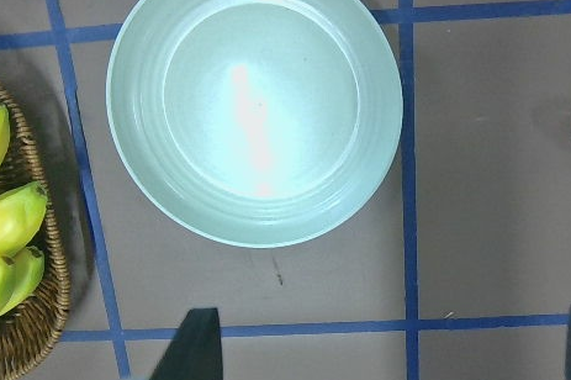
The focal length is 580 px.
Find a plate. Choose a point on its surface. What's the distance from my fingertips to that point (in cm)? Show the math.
Where the fingertips would meet: at (393, 319), depth ≈ 15.9 cm
Plate: at (255, 89), depth ≈ 39.4 cm
Ahead = object depth - fingertip depth = 39.4 - 15.9 = 23.5 cm
Right of the fingertips ≈ -7.7 cm
Down from the fingertips ≈ -10.0 cm
Total distance = √(ahead² + right² + down²) = √(23.5² + (-7.7)² + (-10.0)²) = 26.7 cm
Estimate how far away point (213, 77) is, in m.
0.392
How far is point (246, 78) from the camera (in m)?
0.392
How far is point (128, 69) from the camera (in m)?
0.380
